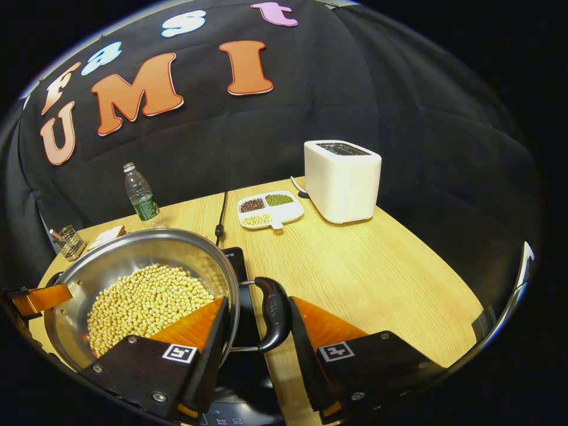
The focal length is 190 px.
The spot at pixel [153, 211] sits 33.8 cm from the camera.
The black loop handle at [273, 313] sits 11.2 cm from the camera.
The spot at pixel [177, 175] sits 53.4 cm from the camera.
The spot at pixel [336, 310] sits 20.8 cm from the camera.
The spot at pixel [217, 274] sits 17.3 cm from the camera.
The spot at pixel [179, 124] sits 45.6 cm from the camera.
